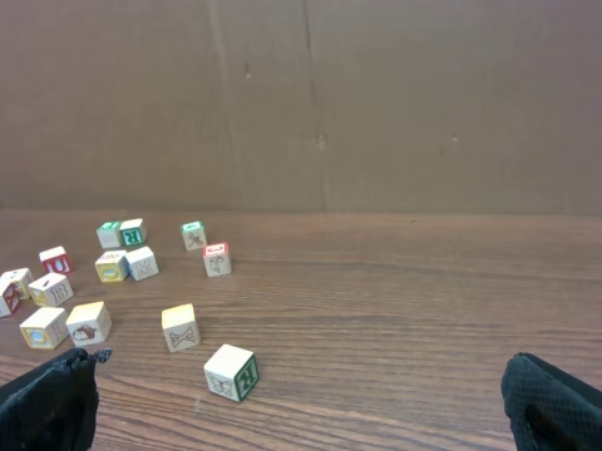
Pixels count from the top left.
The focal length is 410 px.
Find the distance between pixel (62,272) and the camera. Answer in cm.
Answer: 56.2
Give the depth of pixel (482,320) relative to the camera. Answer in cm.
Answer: 37.8
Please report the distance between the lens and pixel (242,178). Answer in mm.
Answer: 687
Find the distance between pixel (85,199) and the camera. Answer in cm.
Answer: 85.2
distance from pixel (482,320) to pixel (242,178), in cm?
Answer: 44.2
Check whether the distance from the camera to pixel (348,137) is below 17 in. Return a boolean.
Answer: False
